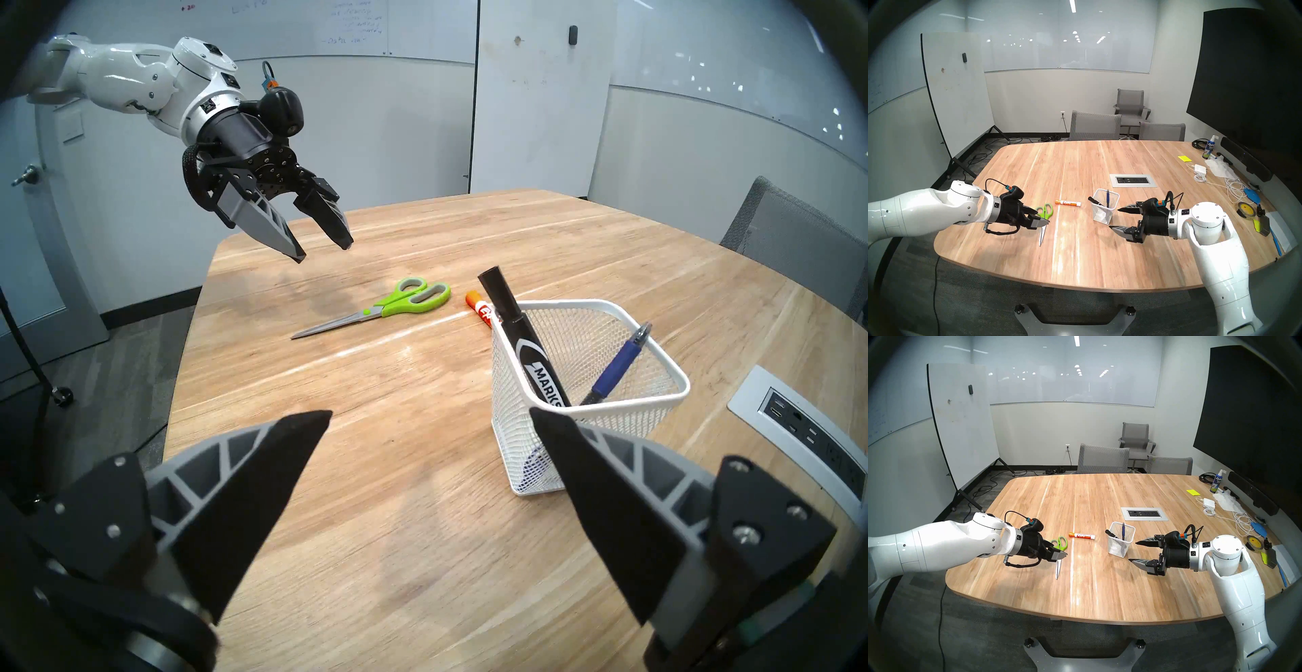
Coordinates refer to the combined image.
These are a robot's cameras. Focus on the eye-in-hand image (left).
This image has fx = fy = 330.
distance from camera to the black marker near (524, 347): 193 mm
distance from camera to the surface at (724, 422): 270 mm
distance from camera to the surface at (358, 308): 421 mm
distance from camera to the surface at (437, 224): 695 mm
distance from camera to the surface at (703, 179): 1876 mm
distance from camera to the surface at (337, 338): 368 mm
